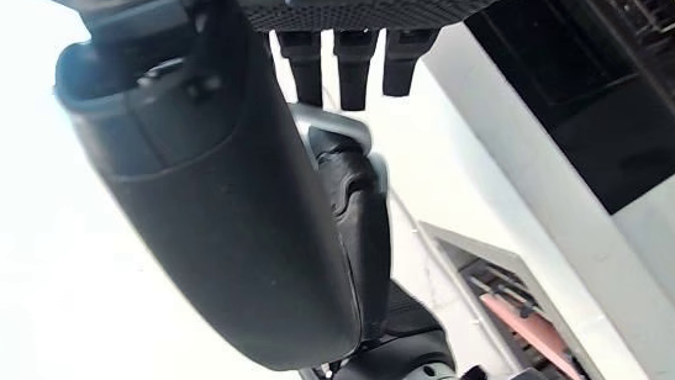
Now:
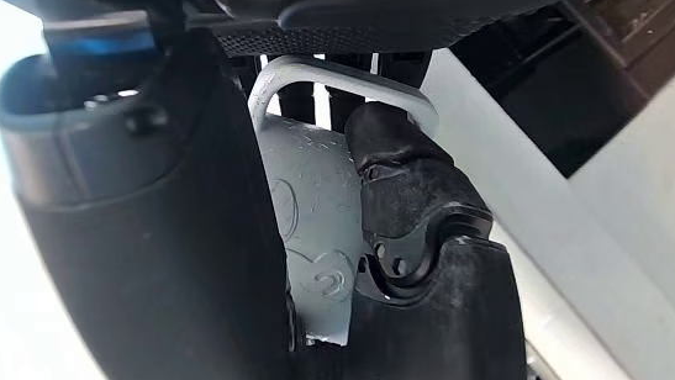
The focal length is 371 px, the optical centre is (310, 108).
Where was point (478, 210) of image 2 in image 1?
moved
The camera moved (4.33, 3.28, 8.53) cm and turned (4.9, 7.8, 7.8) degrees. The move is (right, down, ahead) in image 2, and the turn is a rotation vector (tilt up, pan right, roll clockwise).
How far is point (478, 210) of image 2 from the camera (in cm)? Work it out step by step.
In image 1: it moved, so can't triangulate
Depth ≈ 8.0 cm
